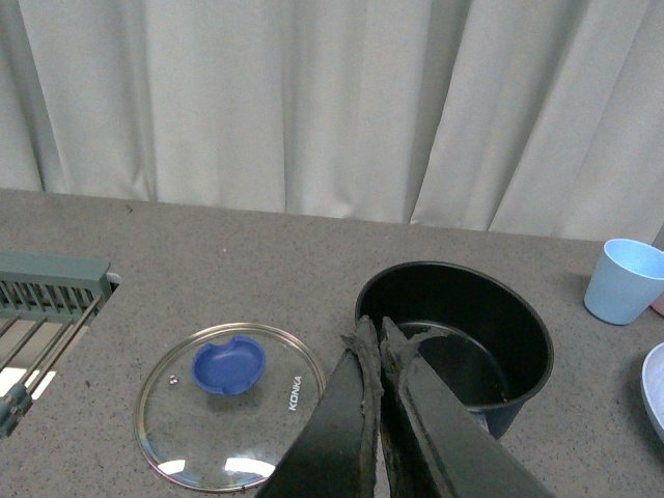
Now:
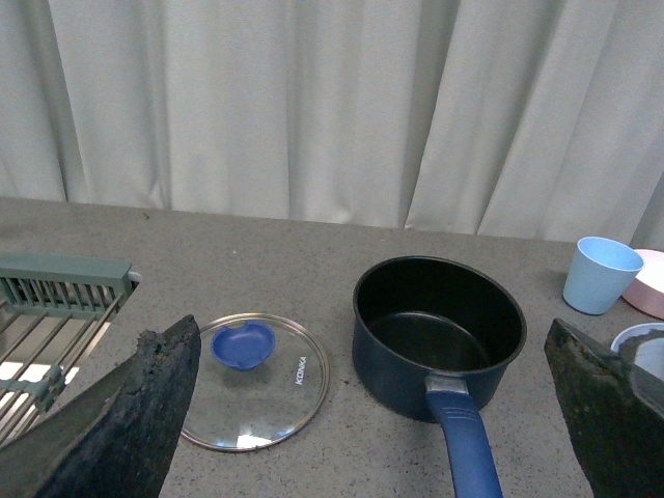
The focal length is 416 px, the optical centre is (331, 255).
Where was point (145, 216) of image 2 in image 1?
[128, 208]
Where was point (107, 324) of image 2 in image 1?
[85, 328]
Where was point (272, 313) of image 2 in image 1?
[264, 323]
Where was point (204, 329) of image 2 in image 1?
[188, 342]
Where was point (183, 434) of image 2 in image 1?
[158, 470]
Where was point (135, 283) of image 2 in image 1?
[114, 285]
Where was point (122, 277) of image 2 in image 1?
[100, 279]
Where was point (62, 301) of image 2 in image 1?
[36, 303]
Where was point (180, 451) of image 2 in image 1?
[155, 490]
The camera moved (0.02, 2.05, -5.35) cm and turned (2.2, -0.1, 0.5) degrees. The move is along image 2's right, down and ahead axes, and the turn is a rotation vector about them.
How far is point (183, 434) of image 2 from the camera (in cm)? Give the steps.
Same point in image 1: (158, 470)
Lens distortion: small
Corrected for the turn = (158, 470) rotated by (-2.2, 0.1, -0.5) degrees = (157, 492)
Shift in y = 492 - 434 = 58 px
Pixels from centre = 492 - 255 = 237 px
Depth = (focal length · move down - pixels from centre · move ahead) / shift = (416 · 2.05 - 237 · (-5.35)) / 58 = (852.8 - (-1267.95)) / 58 = 2120.75 / 58 = 36.6 cm
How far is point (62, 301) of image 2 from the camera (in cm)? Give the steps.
Same point in image 1: (36, 303)
Lens distortion: small
Corrected for the turn = (36, 303) rotated by (-2.2, 0.1, -0.5) degrees = (36, 322)
Shift in x = 36 - 62 = -26 px
Pixels from centre = 36 - 331 = -295 px
Depth = (focal length · move right - pixels from centre · move ahead) / shift = (416 · 0.02 - (-295) · (-5.35)) / (-26) = (8.32 - 1578.25) / (-26) = -1569.93 / (-26) = 60.4 cm
